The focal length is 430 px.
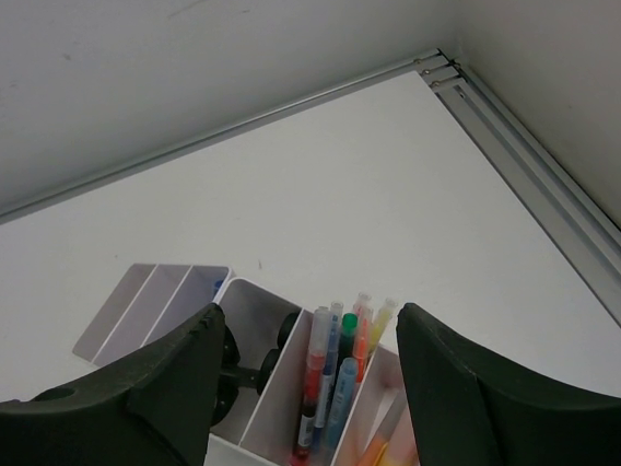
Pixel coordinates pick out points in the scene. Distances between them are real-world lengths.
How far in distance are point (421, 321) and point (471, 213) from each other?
0.338 metres

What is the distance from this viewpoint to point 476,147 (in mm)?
480

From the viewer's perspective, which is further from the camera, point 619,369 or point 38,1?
point 38,1

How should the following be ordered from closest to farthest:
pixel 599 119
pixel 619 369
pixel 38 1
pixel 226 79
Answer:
pixel 619 369
pixel 599 119
pixel 38 1
pixel 226 79

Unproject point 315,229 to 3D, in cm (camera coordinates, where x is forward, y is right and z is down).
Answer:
(46.0, 0.5, -0.4)

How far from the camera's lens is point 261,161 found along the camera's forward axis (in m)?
0.540

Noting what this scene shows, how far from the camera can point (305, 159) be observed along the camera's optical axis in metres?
0.526

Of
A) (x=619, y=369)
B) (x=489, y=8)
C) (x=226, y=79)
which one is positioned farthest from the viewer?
(x=226, y=79)

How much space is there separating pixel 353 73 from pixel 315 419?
1.634 ft

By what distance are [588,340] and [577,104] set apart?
244mm

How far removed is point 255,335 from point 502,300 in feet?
0.720

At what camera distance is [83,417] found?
59 mm

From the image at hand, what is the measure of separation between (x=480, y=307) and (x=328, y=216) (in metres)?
0.181

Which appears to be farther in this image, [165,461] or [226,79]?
[226,79]

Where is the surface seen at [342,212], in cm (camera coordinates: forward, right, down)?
(46.5, 3.5, -2.2)

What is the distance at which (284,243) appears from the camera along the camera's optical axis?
1.501 feet

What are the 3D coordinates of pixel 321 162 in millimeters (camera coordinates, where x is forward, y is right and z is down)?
(516, 14, -84)

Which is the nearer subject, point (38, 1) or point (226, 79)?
point (38, 1)

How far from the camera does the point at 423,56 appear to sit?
0.615 meters

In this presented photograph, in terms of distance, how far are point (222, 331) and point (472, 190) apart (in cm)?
36.7

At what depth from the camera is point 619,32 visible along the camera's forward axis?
1.190ft

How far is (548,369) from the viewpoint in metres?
0.331

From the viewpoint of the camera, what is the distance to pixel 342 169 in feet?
1.650
